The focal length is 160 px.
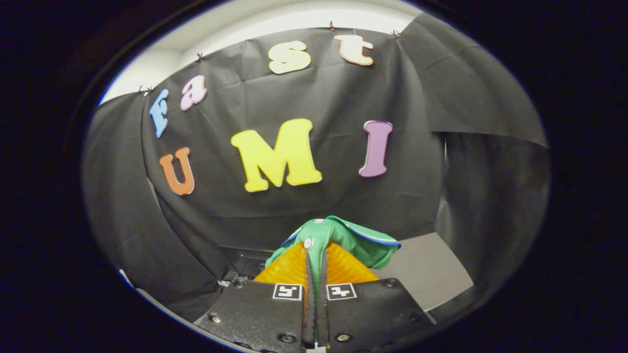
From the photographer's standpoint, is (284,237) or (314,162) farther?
(284,237)

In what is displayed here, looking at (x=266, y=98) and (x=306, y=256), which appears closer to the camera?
(x=306, y=256)

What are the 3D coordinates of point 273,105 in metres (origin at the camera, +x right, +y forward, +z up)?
(-0.189, 0.580, 0.350)

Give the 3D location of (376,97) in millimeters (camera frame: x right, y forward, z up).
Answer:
(253, 570, 402)

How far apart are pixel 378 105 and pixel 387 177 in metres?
0.376

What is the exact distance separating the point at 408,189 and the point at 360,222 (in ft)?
1.031

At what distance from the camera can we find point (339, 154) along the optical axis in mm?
653

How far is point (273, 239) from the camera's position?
0.798 m

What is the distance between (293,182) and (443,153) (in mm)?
756

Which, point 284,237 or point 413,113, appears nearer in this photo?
point 413,113

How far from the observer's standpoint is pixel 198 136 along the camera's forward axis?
604mm

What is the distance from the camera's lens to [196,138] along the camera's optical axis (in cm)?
60.9

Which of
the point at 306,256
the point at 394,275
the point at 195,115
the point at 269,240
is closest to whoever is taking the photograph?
the point at 306,256

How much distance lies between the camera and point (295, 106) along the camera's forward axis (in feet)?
1.918

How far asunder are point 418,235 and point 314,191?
67.6cm

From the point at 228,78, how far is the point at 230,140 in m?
0.380

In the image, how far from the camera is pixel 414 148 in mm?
616

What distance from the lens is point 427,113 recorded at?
0.547 metres

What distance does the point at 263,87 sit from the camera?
21.69 inches

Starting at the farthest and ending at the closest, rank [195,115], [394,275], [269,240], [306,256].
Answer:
[269,240] > [195,115] > [394,275] > [306,256]

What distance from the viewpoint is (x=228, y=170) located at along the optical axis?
0.667m

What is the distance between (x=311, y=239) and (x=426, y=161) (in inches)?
28.72

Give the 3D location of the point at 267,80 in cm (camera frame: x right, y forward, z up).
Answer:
(-22.7, 54.1, 49.5)
